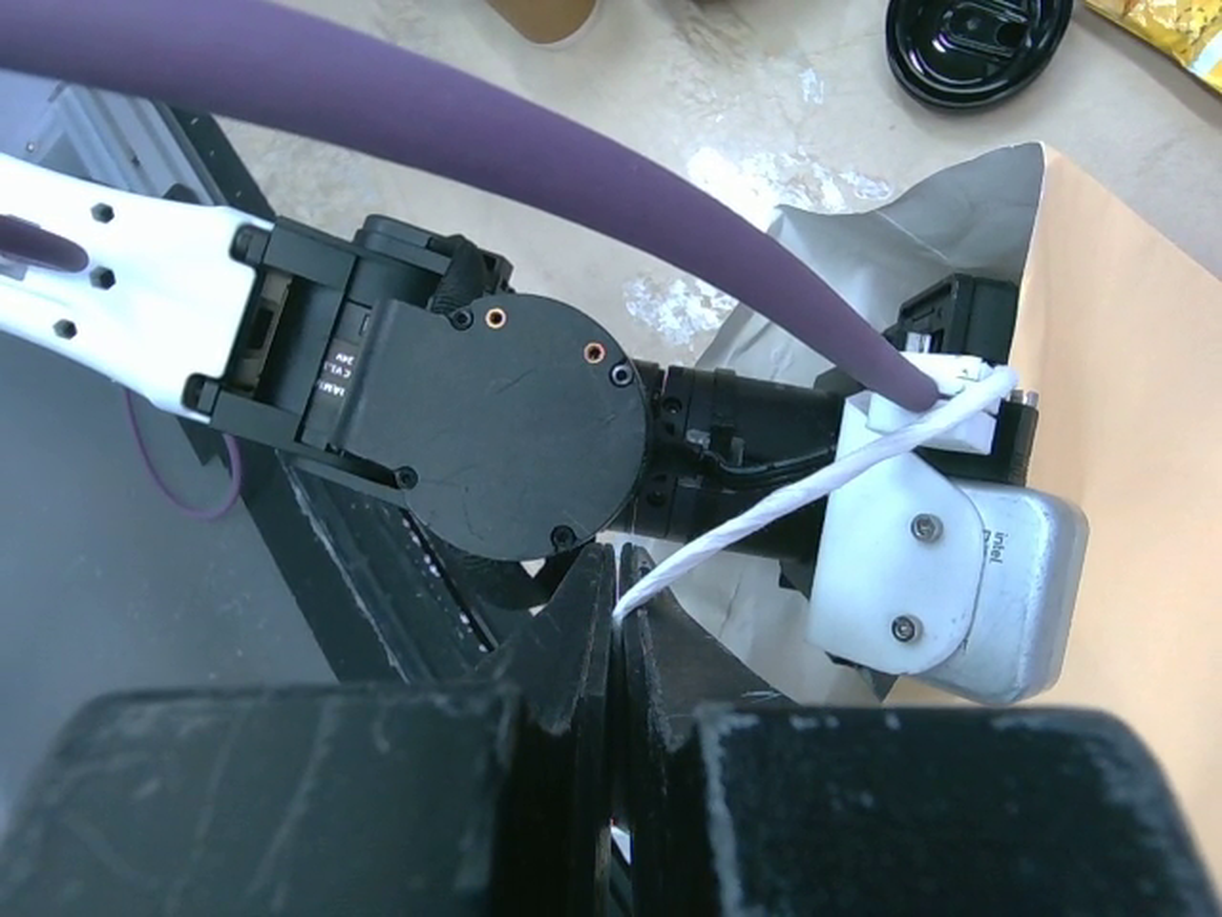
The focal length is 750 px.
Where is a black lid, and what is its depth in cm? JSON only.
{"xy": [957, 52], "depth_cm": 40.5}
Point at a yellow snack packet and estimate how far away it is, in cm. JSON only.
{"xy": [1186, 42], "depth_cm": 36.7}
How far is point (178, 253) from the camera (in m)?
0.207
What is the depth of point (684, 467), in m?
0.212
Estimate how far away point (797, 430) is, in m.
0.209
